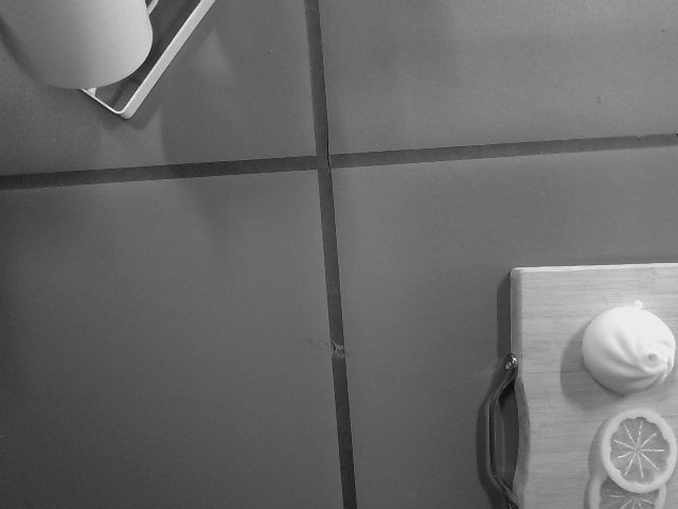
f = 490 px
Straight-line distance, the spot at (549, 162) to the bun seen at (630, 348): 14.0 cm.
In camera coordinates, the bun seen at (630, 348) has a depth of 31.7 cm.
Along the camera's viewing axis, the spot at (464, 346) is 36.0 cm out.
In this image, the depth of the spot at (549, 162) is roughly 36.1 cm.
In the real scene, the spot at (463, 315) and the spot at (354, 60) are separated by 19.9 cm, point to point.
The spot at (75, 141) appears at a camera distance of 34.0 cm.
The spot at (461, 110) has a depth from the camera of 35.7 cm.
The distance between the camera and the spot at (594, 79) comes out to 36.2 cm.
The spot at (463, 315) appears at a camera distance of 35.9 cm.
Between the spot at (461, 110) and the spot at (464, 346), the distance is 17.1 cm.
